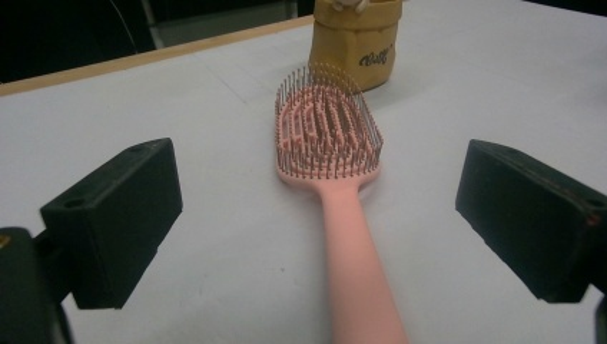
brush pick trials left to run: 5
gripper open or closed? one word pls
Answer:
open
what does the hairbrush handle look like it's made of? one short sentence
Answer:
It looks like it's made of pink plastic.
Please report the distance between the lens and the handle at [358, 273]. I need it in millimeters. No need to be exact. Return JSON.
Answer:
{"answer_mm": 132}
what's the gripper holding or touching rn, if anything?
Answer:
nothing
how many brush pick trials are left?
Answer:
5 trials
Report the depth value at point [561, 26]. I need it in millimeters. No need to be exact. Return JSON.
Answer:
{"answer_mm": 436}
